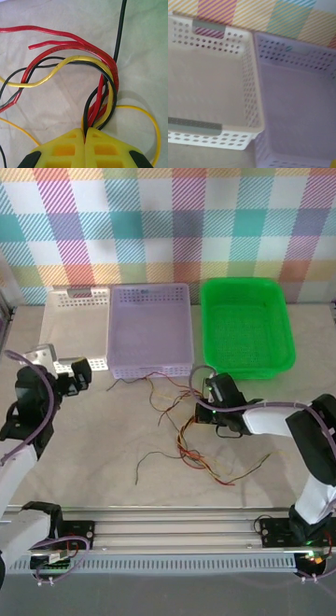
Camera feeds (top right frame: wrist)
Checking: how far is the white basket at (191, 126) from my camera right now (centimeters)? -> ~24.6 cm
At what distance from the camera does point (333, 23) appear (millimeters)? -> ~505 mm
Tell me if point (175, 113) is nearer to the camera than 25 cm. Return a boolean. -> False
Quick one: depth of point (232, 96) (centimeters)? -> ~41.8 cm
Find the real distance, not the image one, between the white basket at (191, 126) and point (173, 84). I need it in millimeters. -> ~180 mm
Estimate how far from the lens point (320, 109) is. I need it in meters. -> ~0.476 m
